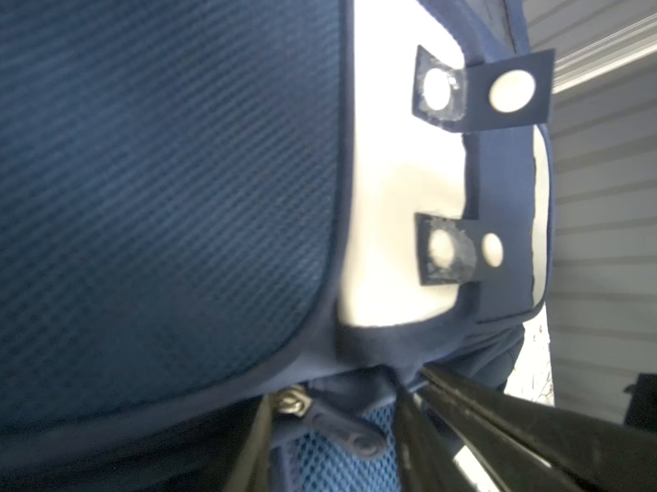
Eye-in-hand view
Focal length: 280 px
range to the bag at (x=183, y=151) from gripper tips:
0.084 metres.
